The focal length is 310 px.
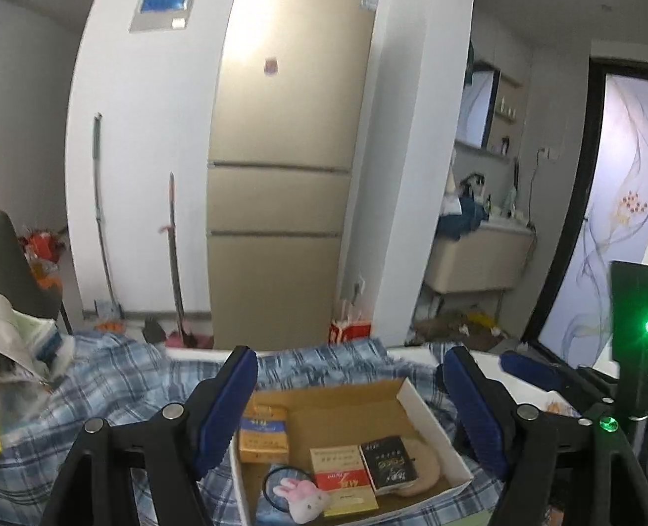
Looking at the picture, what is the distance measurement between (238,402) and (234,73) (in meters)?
1.046

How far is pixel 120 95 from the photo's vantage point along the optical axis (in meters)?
1.106

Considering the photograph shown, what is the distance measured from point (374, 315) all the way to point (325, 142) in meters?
0.881

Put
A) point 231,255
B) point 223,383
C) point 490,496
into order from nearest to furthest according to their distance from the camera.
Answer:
point 223,383
point 490,496
point 231,255

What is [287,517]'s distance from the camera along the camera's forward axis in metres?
0.206

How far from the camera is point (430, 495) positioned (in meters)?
0.252

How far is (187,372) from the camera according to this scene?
15.45 inches

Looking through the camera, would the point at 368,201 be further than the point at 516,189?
No

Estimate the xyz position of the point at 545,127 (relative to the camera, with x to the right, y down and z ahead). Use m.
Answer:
(1.526, -0.973, 1.562)

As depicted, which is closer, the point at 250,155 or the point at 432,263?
the point at 250,155

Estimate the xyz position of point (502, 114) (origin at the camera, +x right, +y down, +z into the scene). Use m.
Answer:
(1.187, -1.032, 1.631)

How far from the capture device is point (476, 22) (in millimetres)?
1351

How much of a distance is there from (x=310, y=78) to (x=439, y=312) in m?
1.822

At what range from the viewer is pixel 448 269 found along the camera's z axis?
1.486 m

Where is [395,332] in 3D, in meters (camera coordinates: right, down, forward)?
(0.386, 0.377, 1.590)

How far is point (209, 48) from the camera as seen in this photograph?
1.146 m

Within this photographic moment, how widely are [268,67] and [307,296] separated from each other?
0.895 m

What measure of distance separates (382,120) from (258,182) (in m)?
0.770

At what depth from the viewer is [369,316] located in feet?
5.042

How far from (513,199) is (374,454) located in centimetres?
208.2

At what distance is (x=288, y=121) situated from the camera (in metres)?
0.960

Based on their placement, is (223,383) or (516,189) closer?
(223,383)

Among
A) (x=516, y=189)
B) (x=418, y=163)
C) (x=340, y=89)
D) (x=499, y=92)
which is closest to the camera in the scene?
(x=340, y=89)
